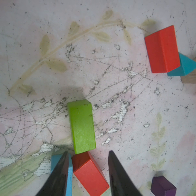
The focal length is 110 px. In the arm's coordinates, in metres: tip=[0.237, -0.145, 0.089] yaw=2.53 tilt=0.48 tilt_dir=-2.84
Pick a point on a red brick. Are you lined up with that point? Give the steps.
Red brick: pixel (89, 171)
Where the gripper would land: (77, 134)
Offset right in the image ≈ 0.016 m
Offset up in the image ≈ -0.054 m
Image right, in the arm's axes = (cos(yaw), sin(yaw)) = (cos(2.53), sin(2.53)) = (-0.819, 0.574)
Image up, in the arm's axes = (-sin(yaw), cos(yaw)) = (-0.574, -0.819)
Move = offset right · image right + offset up · image up = 0.016 · (-0.819, 0.574) + (-0.054) · (-0.574, -0.819) = (0.018, 0.053) m
Target = tip + move = (0.237, -0.145) + (0.018, 0.053) = (0.255, -0.092) m
Length of the move = √(0.018² + 0.053²) = 0.056 m
Lined up (within 0.02 m)? 0.056 ≥ 0.02, so no
